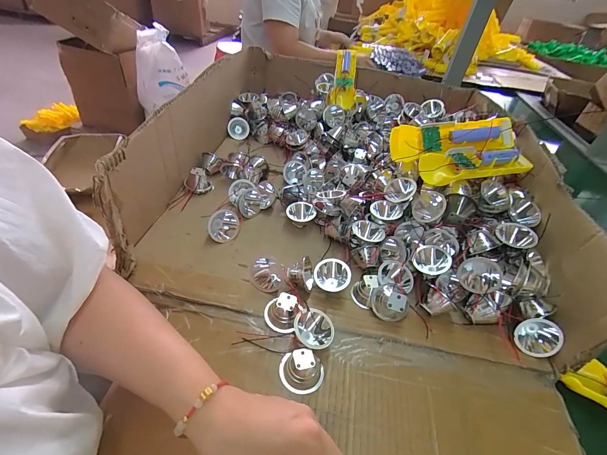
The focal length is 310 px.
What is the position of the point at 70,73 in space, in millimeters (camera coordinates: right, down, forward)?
(-885, -581, 1170)

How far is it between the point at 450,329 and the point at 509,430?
0.101 m

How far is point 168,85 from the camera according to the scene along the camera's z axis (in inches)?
48.81

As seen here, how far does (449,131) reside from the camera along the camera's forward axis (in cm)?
41.2

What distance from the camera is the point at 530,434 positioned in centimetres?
28.6

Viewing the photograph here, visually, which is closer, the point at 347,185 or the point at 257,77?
the point at 347,185

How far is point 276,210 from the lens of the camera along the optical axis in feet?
1.576

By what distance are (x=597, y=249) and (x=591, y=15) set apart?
2190mm

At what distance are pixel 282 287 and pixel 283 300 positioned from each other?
0.032m

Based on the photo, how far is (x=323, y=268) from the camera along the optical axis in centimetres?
37.8

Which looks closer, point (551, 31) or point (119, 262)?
point (119, 262)

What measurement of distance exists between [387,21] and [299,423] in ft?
3.694

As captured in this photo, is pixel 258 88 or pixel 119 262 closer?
pixel 119 262

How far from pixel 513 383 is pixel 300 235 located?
29.5cm

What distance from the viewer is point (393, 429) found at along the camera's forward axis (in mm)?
283

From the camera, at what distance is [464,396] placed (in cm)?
30.9

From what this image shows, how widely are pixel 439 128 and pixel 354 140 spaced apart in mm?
182

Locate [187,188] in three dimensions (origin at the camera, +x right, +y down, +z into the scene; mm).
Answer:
(-175, -58, 464)

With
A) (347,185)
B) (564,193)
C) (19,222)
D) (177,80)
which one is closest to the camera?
(19,222)

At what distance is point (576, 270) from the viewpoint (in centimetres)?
33.2

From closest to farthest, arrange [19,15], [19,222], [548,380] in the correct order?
1. [19,222]
2. [548,380]
3. [19,15]

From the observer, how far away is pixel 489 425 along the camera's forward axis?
0.957 ft

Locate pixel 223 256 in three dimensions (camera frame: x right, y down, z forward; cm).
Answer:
(-10.2, 3.8, 39.5)
